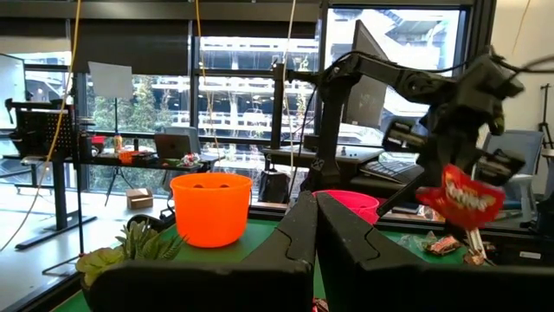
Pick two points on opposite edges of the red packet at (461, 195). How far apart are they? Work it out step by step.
True span: about 6.0 cm
Endpoints: (449, 220), (470, 179)
Span in pixels = sqrt((470 - 449)^2 + (220 - 179)^2) = 46 px
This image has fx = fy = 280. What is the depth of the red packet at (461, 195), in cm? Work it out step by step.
Depth = focal length * true span / span in pixels = 280 * 6.0 / 46 = 36.5 cm
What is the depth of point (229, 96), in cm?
343.2
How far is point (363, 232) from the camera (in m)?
0.070
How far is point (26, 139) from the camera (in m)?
2.111
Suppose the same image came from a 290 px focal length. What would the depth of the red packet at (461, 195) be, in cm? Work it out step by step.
Depth = focal length * true span / span in pixels = 290 * 6.0 / 46 = 37.8 cm
